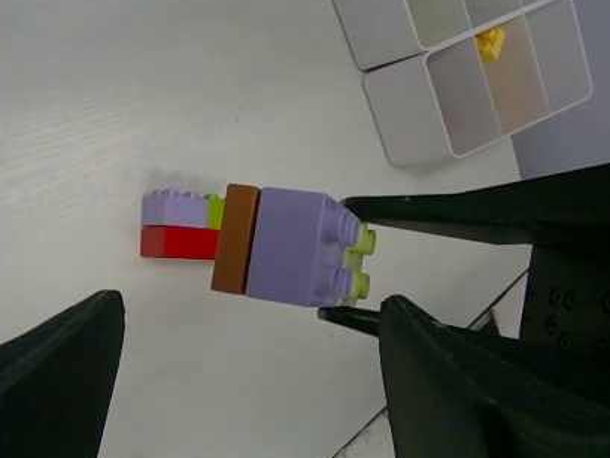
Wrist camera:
Depth to the spot at pixel (416, 21), please.
about 52.1 cm

Which one is farther, camera-wise: the spot at pixel (6, 302) or the spot at pixel (158, 349)?
the spot at pixel (158, 349)

Measure the straight-line distance from the spot at pixel (279, 322) to the spot at pixel (591, 54).
about 48.5 cm

What is the depth value of the spot at pixel (567, 272)?
about 20.5 cm

what is distance of the spot at pixel (279, 322) to the camera
about 45.5 cm

how far between the spot at pixel (567, 272) and the spot at pixel (416, 21)
about 37.3 cm

The spot at pixel (591, 54) is how far from the camera?
about 67.3 cm

what depth is the spot at pixel (516, 278) at
about 71.0 cm

